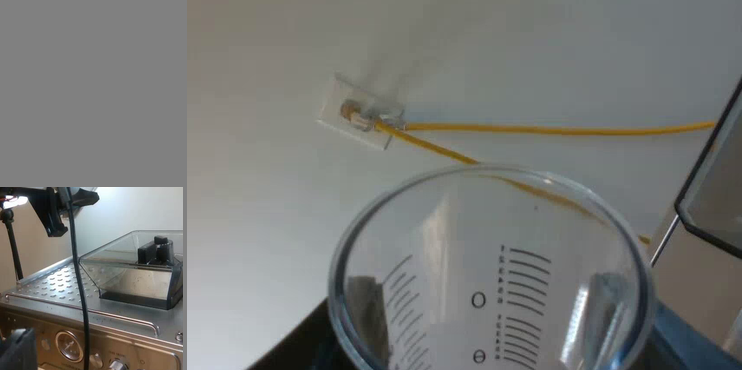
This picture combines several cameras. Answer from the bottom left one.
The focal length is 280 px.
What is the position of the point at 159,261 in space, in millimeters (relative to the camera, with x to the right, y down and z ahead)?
(92, -23, 371)

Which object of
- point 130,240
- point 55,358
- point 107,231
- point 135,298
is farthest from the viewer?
point 107,231

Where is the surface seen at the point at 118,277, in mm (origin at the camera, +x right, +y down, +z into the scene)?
(33, -1, 331)

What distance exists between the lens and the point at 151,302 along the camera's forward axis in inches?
12.70

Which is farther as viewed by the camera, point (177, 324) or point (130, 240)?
point (130, 240)

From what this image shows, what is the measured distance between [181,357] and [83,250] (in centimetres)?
118.9

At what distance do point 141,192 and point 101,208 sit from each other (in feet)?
0.71

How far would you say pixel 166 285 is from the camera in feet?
0.97

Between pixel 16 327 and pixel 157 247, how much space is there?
227mm

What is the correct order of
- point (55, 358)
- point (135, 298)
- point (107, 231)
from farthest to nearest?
point (107, 231)
point (55, 358)
point (135, 298)

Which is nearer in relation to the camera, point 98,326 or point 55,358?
point 98,326

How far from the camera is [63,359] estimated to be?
363 millimetres

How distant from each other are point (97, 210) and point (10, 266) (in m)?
0.78

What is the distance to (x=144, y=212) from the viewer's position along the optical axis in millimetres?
1159

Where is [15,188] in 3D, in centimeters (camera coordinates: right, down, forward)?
(-8.9, -10.5, 33.1)

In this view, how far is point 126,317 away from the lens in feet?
1.01

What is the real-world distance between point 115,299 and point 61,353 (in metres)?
0.10

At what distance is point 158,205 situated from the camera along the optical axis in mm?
1115

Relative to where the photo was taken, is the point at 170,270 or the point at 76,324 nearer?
the point at 170,270

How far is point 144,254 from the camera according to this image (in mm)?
348

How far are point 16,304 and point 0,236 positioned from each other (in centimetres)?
146.7

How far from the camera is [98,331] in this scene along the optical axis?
12.04 inches

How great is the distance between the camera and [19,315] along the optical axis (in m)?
0.39
